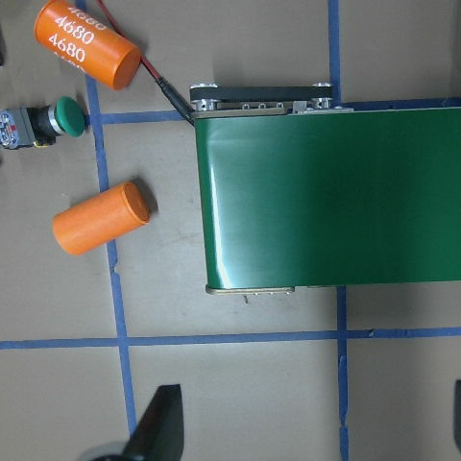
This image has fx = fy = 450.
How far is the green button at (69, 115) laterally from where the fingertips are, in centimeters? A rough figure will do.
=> 21 cm to the left
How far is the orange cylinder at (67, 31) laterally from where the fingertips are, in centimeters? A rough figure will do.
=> 20 cm to the left
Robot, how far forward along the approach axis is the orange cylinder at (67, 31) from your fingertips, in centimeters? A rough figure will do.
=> 25 cm
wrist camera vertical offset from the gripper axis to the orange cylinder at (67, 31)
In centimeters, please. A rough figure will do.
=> 21 cm up
